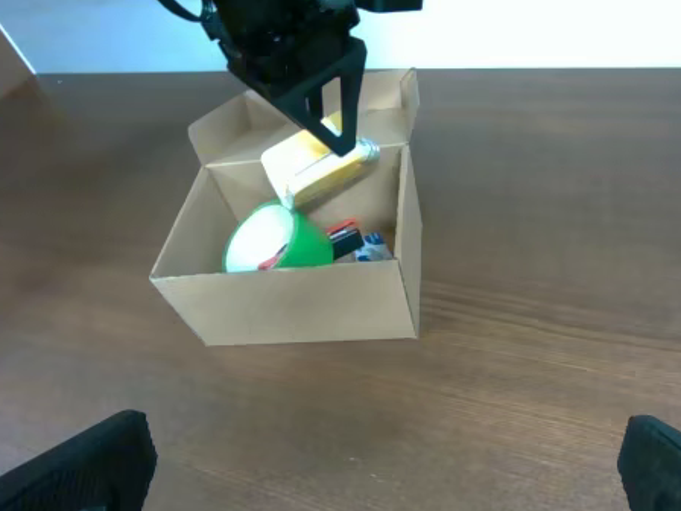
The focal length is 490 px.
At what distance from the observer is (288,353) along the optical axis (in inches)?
16.94

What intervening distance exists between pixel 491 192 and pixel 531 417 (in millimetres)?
245

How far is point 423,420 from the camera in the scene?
359mm

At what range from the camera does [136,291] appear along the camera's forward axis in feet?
1.745

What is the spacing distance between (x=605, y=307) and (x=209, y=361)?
1.113 ft

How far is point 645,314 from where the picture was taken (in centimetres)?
36.8

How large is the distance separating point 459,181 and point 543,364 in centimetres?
23.1

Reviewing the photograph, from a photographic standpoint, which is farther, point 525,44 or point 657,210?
point 525,44

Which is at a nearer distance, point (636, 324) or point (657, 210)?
point (636, 324)

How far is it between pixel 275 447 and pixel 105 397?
17.2 cm

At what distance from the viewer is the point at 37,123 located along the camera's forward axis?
0.883m

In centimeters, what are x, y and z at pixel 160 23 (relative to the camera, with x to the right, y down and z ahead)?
(-29.4, -38.2, 83.8)

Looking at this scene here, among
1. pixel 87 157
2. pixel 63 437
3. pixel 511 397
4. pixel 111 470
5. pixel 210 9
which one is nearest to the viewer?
pixel 111 470

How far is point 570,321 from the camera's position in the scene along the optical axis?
38.1cm

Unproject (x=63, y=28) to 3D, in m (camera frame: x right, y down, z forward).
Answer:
(-0.498, -0.411, 0.935)

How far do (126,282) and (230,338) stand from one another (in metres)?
0.169

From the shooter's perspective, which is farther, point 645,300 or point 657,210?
point 657,210

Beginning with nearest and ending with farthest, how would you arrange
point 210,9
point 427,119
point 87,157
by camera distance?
point 210,9, point 427,119, point 87,157

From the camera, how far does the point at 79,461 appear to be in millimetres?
77

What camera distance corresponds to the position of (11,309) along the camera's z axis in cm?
56.0

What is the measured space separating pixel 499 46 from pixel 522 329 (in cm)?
43.5

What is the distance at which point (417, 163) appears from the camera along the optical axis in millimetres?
563

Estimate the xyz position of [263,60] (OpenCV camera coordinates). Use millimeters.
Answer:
(-42, -108, 277)
